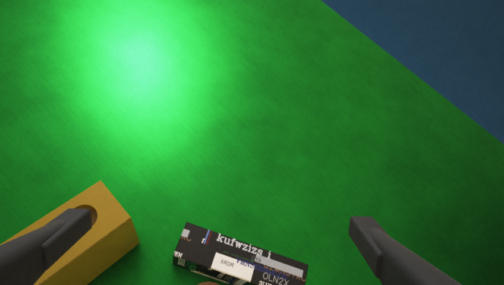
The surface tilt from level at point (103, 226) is 0 degrees.
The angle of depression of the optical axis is 58 degrees.
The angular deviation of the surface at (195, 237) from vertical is 90 degrees.
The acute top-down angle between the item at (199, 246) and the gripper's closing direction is 15 degrees.
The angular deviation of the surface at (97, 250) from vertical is 0 degrees.
